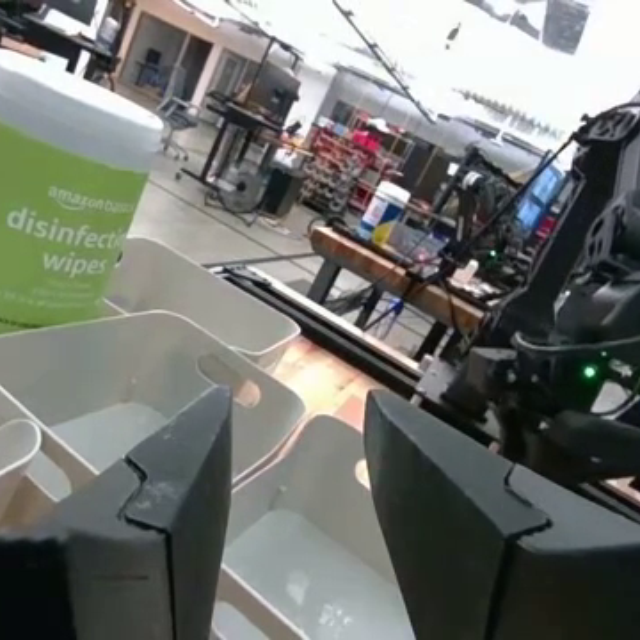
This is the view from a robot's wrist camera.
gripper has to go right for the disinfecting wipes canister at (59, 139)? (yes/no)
no
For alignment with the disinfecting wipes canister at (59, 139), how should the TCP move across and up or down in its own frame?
Shift 4.3 in to the left and 1.7 in up.
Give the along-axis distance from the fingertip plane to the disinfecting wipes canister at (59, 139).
About 8.4 in along the axis.
